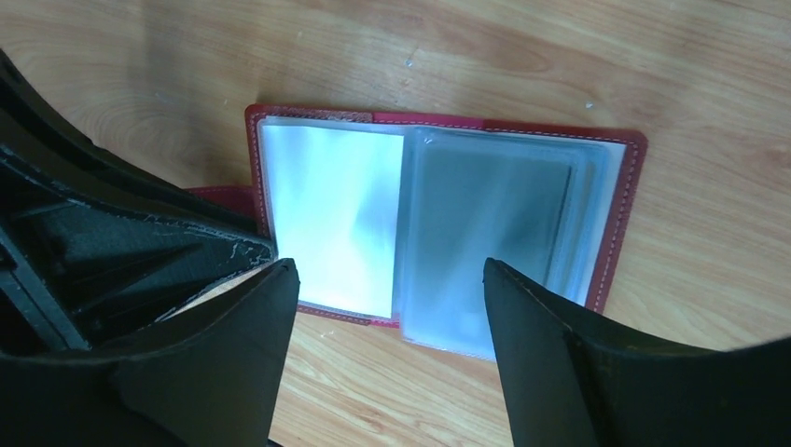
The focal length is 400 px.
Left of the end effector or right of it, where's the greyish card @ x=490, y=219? Right
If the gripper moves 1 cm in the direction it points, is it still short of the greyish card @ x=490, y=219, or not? Yes
